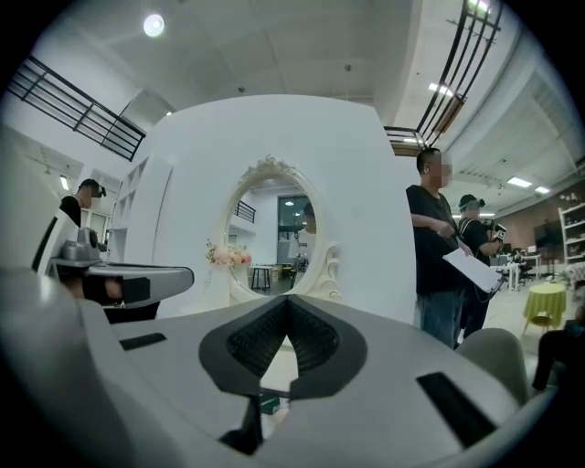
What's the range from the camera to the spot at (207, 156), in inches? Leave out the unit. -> 33.1
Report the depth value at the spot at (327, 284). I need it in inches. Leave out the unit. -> 19.1
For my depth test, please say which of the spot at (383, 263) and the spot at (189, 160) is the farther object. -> spot at (189, 160)
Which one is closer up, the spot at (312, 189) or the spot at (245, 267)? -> spot at (312, 189)
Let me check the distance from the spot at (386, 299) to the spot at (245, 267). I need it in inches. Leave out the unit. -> 26.0
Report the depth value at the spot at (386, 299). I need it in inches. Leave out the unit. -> 17.7
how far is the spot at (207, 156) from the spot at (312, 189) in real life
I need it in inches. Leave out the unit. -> 32.8
